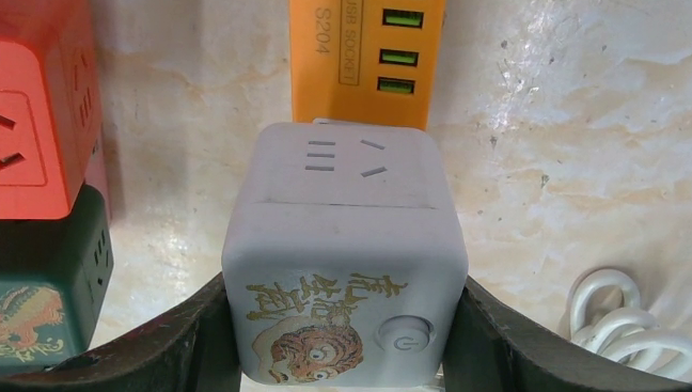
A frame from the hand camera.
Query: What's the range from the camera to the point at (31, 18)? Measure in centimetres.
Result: Approximately 12.6 cm.
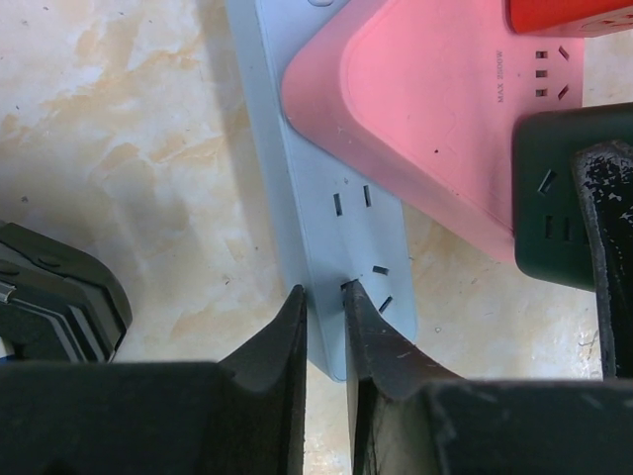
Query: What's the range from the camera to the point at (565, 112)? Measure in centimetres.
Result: Approximately 13.4 cm.
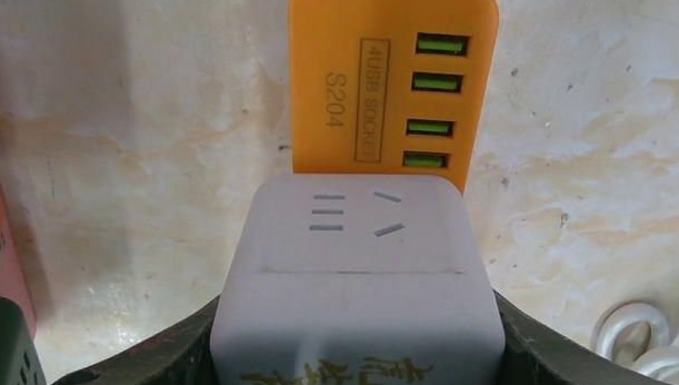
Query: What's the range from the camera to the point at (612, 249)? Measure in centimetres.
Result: Approximately 18.5 cm.
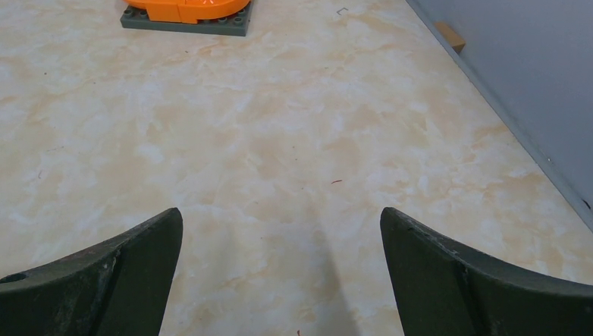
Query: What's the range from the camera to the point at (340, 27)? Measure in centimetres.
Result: Approximately 35.5 cm.
